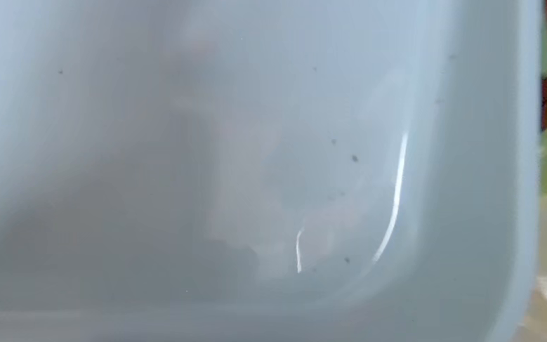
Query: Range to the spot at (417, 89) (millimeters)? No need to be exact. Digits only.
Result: 102
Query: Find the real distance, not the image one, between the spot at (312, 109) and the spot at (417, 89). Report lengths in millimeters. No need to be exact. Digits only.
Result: 21
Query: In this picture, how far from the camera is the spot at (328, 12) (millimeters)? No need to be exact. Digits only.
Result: 96
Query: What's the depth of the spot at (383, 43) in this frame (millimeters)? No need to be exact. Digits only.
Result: 100
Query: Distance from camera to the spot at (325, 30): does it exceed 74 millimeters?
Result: yes
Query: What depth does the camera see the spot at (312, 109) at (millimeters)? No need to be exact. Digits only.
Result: 98
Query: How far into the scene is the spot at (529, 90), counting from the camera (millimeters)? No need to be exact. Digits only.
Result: 88
